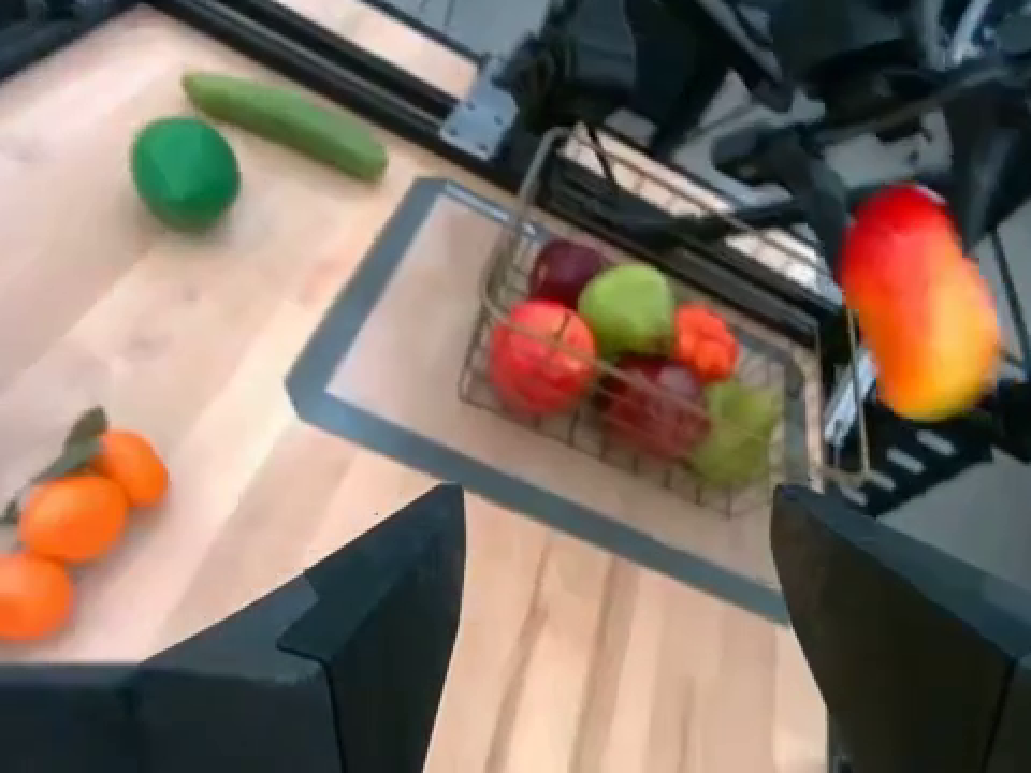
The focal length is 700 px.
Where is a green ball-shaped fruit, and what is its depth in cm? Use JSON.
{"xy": [185, 168], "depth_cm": 45.4}
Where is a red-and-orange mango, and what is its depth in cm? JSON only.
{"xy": [916, 288], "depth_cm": 32.4}
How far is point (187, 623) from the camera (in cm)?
36.0
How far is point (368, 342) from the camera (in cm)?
50.6
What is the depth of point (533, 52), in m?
0.594
